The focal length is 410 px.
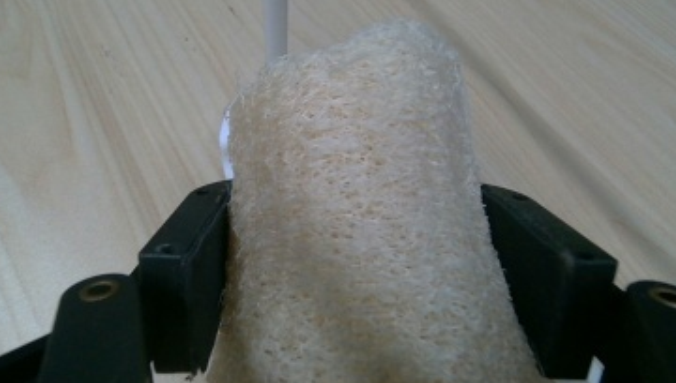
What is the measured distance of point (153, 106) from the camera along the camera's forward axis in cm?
16.3

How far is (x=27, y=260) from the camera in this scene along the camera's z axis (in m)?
0.133

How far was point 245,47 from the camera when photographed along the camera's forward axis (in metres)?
0.181

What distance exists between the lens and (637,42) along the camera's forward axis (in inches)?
8.33

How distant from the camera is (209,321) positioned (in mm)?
77

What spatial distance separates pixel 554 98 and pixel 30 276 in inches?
8.75

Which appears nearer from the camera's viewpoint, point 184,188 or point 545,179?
point 184,188

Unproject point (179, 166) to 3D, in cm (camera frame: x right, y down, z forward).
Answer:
(-6.1, -1.0, 15.4)

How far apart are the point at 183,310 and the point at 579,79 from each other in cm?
20.4

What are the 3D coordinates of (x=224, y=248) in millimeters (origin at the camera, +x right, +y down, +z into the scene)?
(-24, 12, 84)

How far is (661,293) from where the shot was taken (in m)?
0.067

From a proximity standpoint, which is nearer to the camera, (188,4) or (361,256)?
(361,256)

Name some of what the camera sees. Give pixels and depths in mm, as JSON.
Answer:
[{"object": "coarse beige sponge", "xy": [353, 228], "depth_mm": 72}]

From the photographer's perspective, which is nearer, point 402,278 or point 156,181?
point 402,278

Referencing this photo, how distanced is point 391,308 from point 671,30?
9.64 inches

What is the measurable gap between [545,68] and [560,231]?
5.84 inches

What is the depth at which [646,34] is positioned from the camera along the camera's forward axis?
0.215 meters

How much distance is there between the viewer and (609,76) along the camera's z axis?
0.657ft
